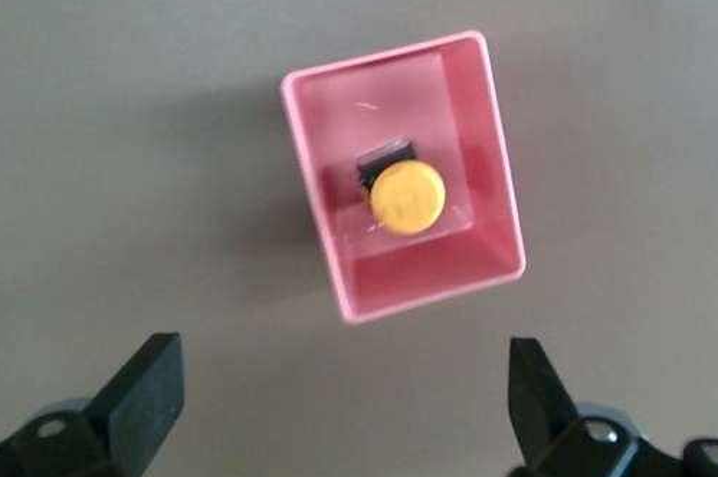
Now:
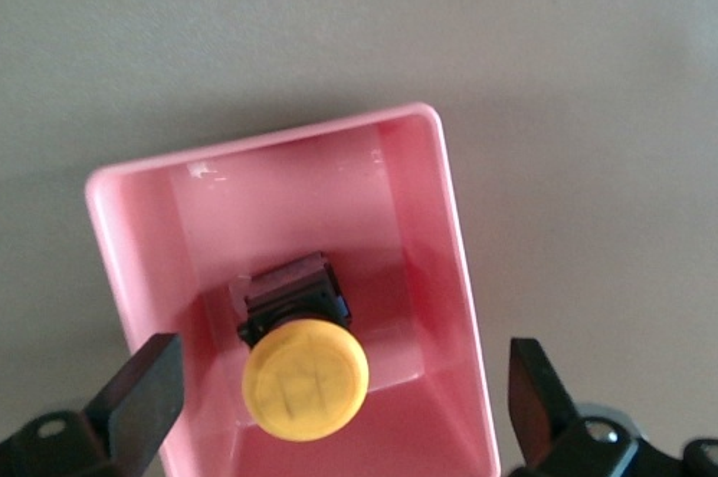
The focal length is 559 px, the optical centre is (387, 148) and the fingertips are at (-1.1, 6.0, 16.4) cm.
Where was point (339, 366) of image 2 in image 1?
[428, 186]
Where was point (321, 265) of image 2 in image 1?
[407, 143]
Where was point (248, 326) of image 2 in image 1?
[365, 177]
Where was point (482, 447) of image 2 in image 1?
[514, 251]
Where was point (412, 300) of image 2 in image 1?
[466, 173]
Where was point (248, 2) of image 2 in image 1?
out of view
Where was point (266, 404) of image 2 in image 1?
[386, 209]
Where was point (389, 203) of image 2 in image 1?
[449, 106]
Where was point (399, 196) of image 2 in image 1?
[456, 100]
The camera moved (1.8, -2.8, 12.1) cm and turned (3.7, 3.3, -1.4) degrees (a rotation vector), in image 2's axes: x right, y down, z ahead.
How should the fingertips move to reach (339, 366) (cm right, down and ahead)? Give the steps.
Match in image 1: (428, 186)
Lens distortion: small
With the camera's turn undone = (428, 186) rotated by (-3.7, -3.3, 1.4) degrees = (394, 223)
Shift in y = 223 − 366 = -143 px
Pixels from centre = 223 − 148 = 75 px
Depth = (focal length × move down − pixels from centre × move ahead) ÷ shift = (559 × (-2.8) − 75 × 12.1) ÷ (-143) = (-1565.2 − 907.5) ÷ (-143) = -2472.7 ÷ (-143) = 17.3 cm
Right of the camera = (x − centre x) × depth ÷ focal length = (339 − 387) × 17.3 ÷ 559 = -1.5 cm
Down from the camera = (y − centre y) × depth ÷ focal length = (366 − 148) × 17.3 ÷ 559 = 6.7 cm
Offset = (right, down, depth) − fingertips = (-1.5, 6.7, 17.3) − (-1.1, 6.0, 16.4) = (-0.4, 0.7, 0.9) cm
Between the fingers? maybe
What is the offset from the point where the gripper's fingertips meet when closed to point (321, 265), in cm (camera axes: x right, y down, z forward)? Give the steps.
Match in image 1: (407, 143)
Lens distortion: small
With the camera's turn undone = (407, 143) rotated by (-3.7, -3.3, 1.4) degrees = (374, 179)
Shift in y = 179 − 265 = -86 px
Pixels from centre = 179 − 148 = 31 px
Depth = (focal length × move down − pixels from centre × move ahead) ÷ shift = (559 × (-2.8) − 31 × 12.1) ÷ (-86) = (-1565.2 − 375.1) ÷ (-86) = -1940.3 ÷ (-86) = 22.6 cm
Right of the camera = (x − centre x) × depth ÷ focal length = (321 − 387) × 22.6 ÷ 559 = -2.7 cm
Down from the camera = (y − centre y) × depth ÷ focal length = (265 − 148) × 22.6 ÷ 559 = 4.7 cm
Offset = (right, down, depth) − fingertips = (-2.7, 4.7, 22.6) − (-1.1, 6.0, 16.4) = (-1.6, -1.3, 6.2) cm
Between the fingers? no
